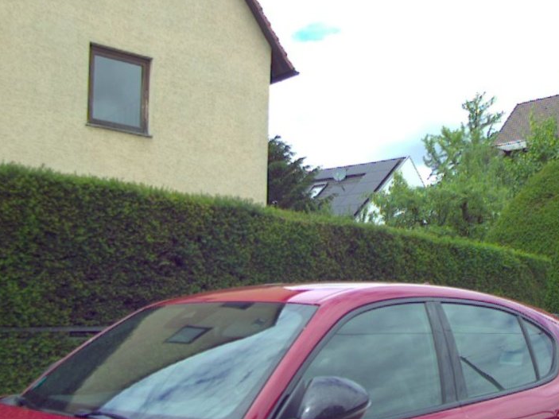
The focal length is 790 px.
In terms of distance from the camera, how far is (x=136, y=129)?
45.4 feet

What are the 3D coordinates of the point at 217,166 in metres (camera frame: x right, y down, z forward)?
(-1.19, -0.76, 14.90)

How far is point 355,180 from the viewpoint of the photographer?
46.8 m

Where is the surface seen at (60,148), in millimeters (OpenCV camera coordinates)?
(-3587, -959, 12905)

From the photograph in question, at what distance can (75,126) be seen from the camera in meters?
13.1

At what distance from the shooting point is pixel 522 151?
1718 centimetres

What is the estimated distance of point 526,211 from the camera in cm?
1325

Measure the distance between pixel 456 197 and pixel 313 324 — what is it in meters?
17.6

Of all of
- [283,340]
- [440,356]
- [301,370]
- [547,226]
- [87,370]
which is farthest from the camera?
[547,226]

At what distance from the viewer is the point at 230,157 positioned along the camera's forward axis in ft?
49.7

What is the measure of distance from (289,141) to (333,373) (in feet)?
99.9

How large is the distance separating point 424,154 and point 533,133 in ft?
116

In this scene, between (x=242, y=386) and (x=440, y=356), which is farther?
(x=242, y=386)

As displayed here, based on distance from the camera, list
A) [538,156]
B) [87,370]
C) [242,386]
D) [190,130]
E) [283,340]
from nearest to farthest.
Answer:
1. [283,340]
2. [87,370]
3. [242,386]
4. [190,130]
5. [538,156]

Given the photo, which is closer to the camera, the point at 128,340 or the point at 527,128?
the point at 128,340

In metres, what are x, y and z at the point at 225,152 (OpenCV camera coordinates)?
(-1.05, -1.03, 15.09)

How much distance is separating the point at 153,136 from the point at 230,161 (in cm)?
171

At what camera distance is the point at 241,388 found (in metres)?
4.15

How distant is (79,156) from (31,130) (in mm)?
879

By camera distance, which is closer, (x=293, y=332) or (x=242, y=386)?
(x=293, y=332)

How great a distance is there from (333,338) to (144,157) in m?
11.5

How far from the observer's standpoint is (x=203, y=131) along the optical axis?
14797mm

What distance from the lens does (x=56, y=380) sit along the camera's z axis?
137 inches
